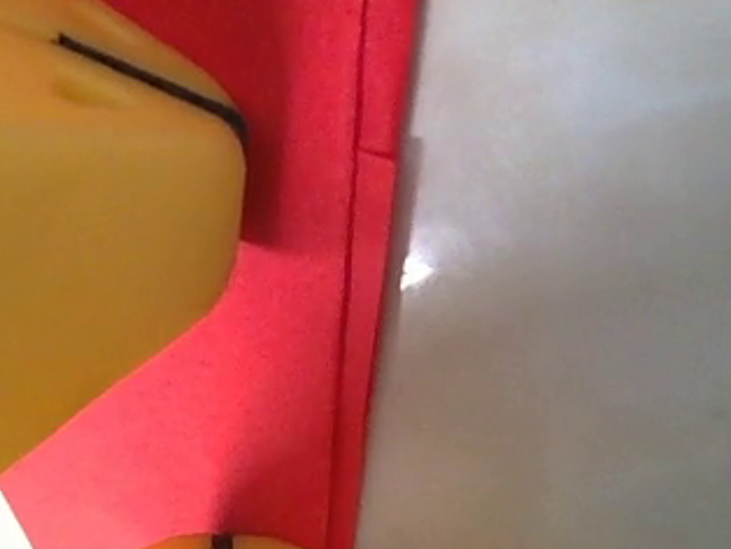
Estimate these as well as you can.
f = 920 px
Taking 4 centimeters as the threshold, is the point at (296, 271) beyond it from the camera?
yep

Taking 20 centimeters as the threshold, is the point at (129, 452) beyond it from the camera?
nope

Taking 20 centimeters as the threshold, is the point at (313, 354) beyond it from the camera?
nope

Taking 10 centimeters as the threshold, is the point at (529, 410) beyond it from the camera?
nope

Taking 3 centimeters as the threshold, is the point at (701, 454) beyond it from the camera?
yep

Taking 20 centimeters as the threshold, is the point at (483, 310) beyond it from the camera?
nope

